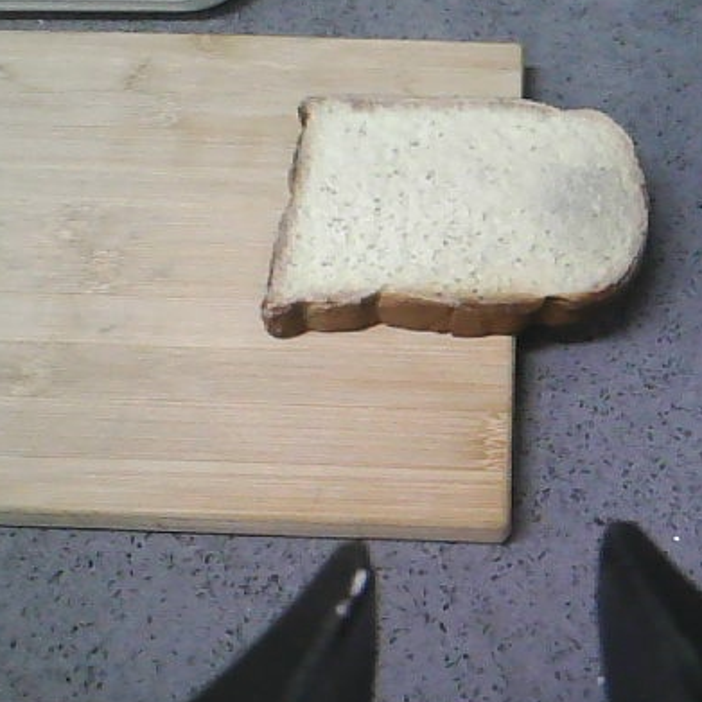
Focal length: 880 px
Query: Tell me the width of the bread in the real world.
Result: about 13.6 cm
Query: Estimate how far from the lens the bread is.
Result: about 33.3 cm
